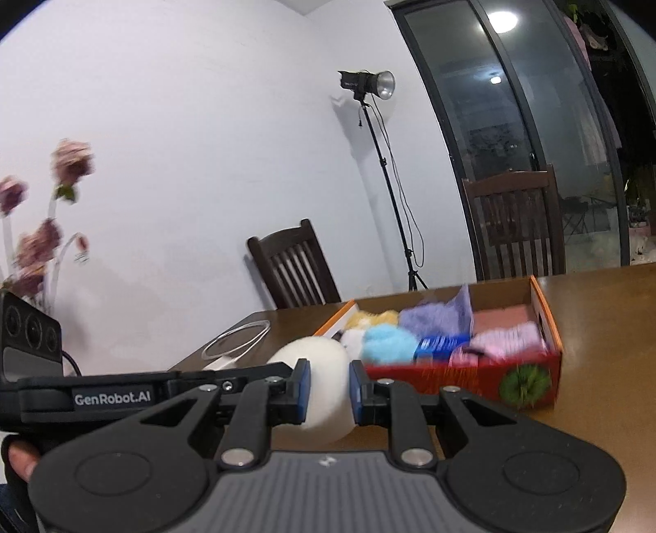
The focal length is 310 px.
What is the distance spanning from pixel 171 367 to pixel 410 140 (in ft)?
5.86

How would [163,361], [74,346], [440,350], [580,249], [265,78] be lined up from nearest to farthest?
[440,350] < [74,346] < [163,361] < [265,78] < [580,249]

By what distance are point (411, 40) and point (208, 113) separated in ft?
5.11

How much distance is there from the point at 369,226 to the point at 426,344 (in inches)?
63.12

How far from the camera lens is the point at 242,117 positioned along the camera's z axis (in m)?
1.01

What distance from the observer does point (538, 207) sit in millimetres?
969

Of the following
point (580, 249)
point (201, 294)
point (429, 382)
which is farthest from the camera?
point (580, 249)

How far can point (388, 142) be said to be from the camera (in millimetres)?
1741

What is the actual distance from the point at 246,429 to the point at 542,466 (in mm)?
69

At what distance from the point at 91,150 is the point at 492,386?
931 millimetres

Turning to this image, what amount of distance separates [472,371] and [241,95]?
1.27 meters

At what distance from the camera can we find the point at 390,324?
18.32 inches

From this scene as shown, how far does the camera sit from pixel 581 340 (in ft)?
1.01

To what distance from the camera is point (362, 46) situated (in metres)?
1.53

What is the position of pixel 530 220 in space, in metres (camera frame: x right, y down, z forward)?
(0.809, -0.307, 1.002)

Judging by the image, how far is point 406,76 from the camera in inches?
60.01

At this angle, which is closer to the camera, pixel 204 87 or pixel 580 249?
pixel 204 87

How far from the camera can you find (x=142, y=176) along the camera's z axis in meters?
0.67

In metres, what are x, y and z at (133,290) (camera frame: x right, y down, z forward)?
(-0.485, -0.016, 0.643)

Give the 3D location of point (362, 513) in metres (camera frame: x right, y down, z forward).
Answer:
(0.005, 0.036, 0.041)

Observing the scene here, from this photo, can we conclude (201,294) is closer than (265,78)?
Yes

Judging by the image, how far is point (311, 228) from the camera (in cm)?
128.1

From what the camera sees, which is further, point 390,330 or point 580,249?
point 580,249
